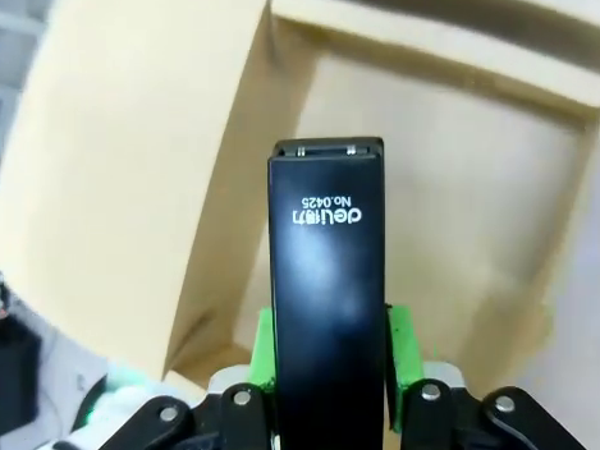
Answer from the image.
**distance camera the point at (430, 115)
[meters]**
0.282 meters

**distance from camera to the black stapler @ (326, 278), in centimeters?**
11.2 centimeters

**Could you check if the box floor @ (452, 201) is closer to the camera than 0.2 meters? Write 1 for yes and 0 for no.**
0

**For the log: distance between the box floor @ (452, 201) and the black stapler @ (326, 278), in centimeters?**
19.4 centimeters

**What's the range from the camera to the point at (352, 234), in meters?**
0.110 meters

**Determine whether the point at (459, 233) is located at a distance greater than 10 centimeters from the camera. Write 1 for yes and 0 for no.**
1

